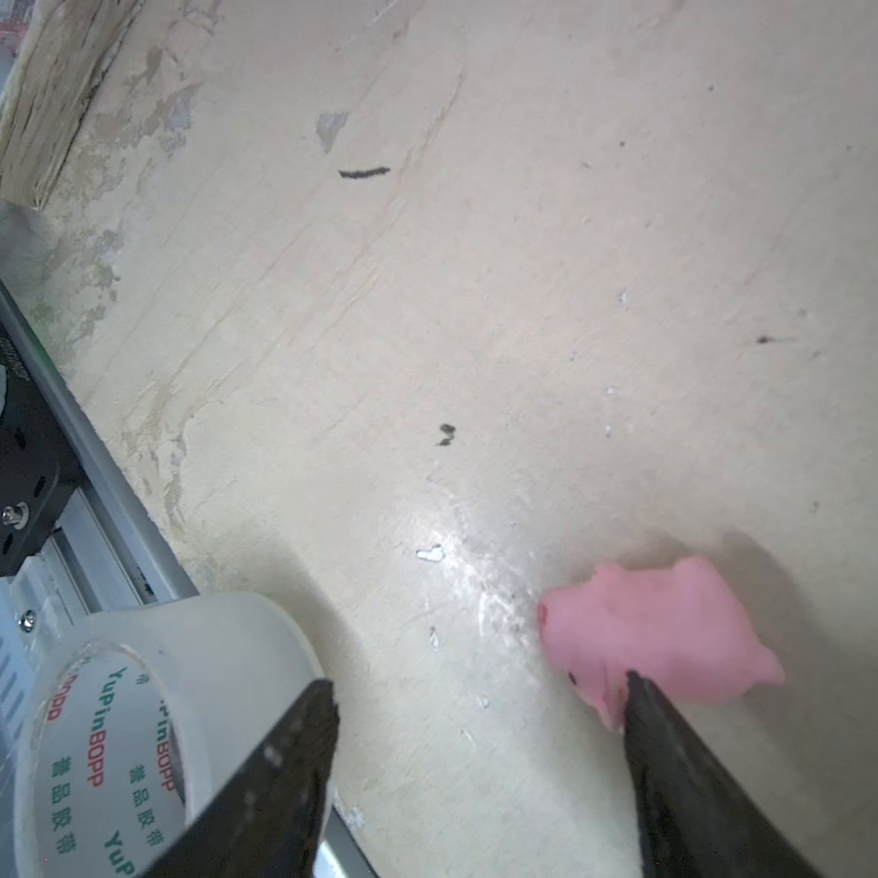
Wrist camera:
[request] My fingers vs the soft pink toy: how far apart, left to right? Give it in centimeters.
[reply] 5.1 to the right
[request] How far must I push the gripper forward so the fingertips line up with the soft pink toy? Give it in centimeters. Just the number.
[reply] 1.3
